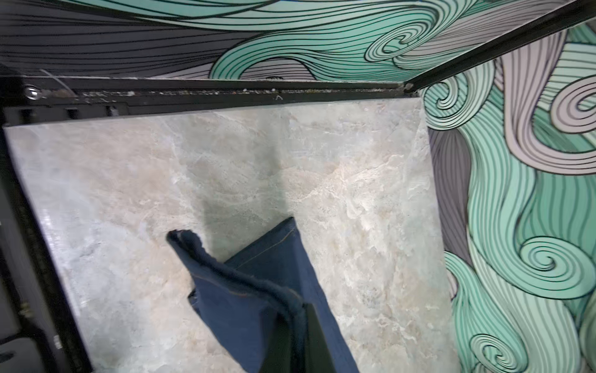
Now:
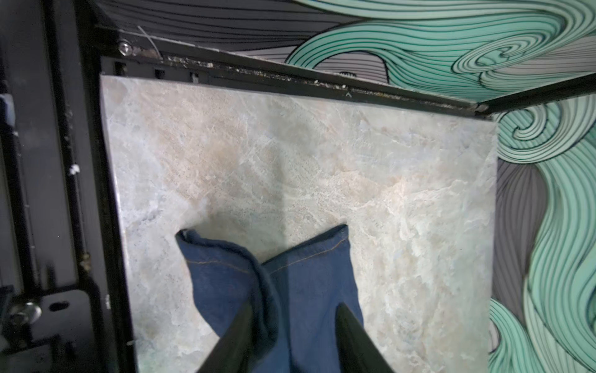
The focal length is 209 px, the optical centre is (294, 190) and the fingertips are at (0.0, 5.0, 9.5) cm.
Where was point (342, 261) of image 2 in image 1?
[295, 250]
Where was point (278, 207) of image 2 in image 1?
[221, 215]
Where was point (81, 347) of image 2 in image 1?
out of view
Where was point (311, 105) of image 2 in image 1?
[237, 115]
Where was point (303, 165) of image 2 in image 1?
[239, 172]
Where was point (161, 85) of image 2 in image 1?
[74, 125]
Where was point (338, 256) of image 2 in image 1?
[290, 246]
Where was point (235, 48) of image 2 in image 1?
[153, 74]
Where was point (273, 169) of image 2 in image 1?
[210, 181]
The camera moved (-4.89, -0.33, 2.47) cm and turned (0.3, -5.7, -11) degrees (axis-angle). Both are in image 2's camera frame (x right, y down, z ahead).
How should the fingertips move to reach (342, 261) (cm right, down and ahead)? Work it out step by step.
In image 1: (295, 250)
Lens distortion: small
Corrected for the turn = (295, 250) rotated by (-0.3, 5.7, 11) degrees = (304, 252)
Parallax in x = 304 - 342 = -38 px
Pixels from centre = 304 - 294 = 10 px
Depth = (focal length * move right - pixels from centre * move ahead) / parallax = (209 * (-4.89) - 10 * 2.47) / (-38) = (-1022.01 - 24.7) / (-38) = -1046.71 / (-38) = 27.5 cm
Right of the camera ≈ 6.4 cm
Down from the camera ≈ 8.8 cm
From the fingertips = (right, down, depth) - fingertips = (6.4, 8.8, 27.5) - (0.0, 5.0, 9.5) = (6.4, 3.8, 18.0) cm
Between the fingers? no
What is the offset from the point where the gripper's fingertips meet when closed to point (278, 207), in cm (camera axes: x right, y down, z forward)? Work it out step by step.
In image 1: (221, 215)
Lens distortion: small
Corrected for the turn = (221, 215) rotated by (-0.3, 5.7, 11) degrees = (240, 203)
Parallax in x = 240 - 278 = -38 px
Pixels from centre = 240 - 294 = -54 px
Depth = (focal length * move right - pixels from centre * move ahead) / parallax = (209 * (-4.89) - (-54) * 2.47) / (-38) = (-1022.01 - (-133.38)) / (-38) = -888.63 / (-38) = 23.4 cm
Right of the camera = (x - centre x) * depth / focal length = (278 - 294) * 23.4 / 209 = -1.8 cm
Down from the camera = (y - centre y) * depth / focal length = (207 - 190) * 23.4 / 209 = 1.9 cm
From the fingertips = (right, down, depth) - fingertips = (-1.8, 1.9, 23.4) - (0.0, 5.0, 9.5) = (-1.8, -3.1, 13.9) cm
Between the fingers? no
